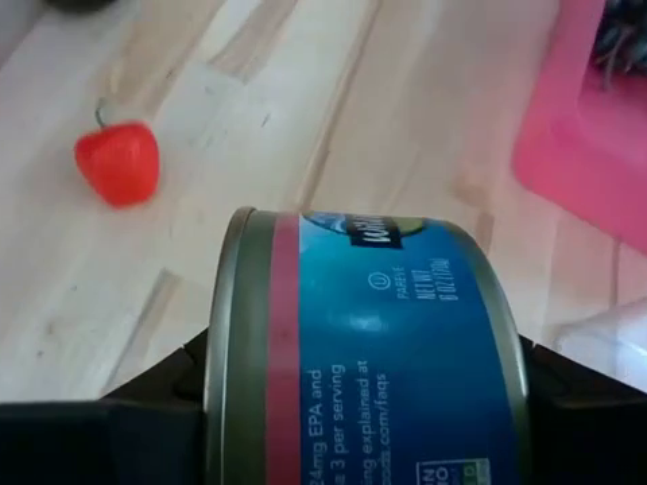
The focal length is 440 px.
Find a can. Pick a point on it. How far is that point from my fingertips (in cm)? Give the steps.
Where the fingertips would meet: at (353, 313), depth ≈ 10.9 cm
Can: at (365, 388), depth ≈ 5.4 cm
Ahead = object depth - fingertip depth = 5.4 - 10.9 = -5.5 cm
Right of the fingertips ≈ -0.4 cm
Down from the fingertips ≈ 0.0 cm
Distance = √(ahead² + right² + down²) = √((-5.5)² + (-0.4)² + 0.0²) = 5.5 cm
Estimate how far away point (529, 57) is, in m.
0.340
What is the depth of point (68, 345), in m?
0.207
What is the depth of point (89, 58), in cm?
25.8
